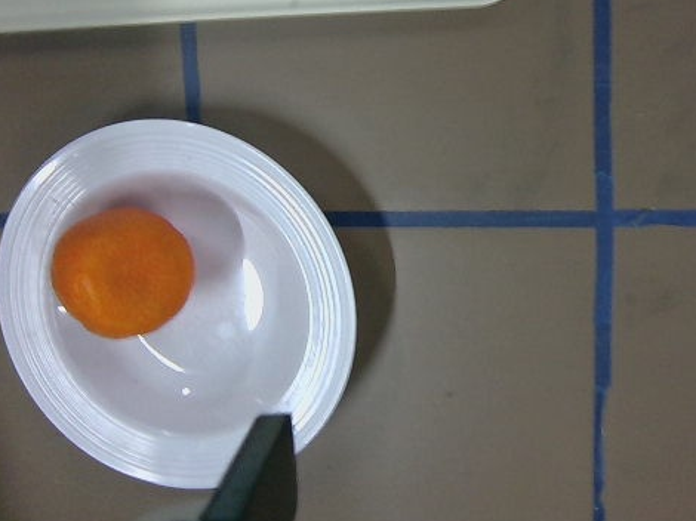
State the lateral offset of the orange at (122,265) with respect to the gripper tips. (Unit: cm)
left by 18.5
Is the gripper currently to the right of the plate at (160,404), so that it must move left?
yes
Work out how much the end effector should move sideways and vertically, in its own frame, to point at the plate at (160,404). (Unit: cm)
left by 19.2, down by 11.4
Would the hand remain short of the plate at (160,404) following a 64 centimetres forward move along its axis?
no
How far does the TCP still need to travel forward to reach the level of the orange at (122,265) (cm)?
20.3
